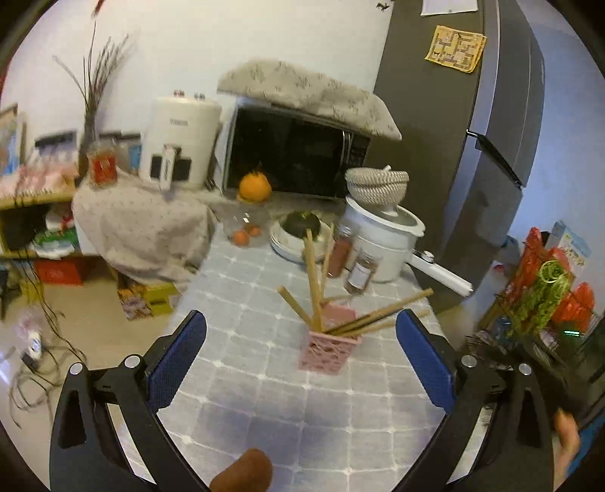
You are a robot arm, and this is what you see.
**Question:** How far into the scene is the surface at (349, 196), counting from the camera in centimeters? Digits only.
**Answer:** 62.7

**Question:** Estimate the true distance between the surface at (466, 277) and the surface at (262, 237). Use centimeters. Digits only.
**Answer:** 98.9

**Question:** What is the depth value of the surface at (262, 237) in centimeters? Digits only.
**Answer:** 68.5

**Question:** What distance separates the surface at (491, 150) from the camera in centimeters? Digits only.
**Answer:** 53.7

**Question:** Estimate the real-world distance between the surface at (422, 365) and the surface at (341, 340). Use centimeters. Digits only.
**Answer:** 23.7

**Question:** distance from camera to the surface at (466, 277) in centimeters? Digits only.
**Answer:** 94.6

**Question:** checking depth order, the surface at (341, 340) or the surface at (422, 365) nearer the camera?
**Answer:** surface at (422, 365)

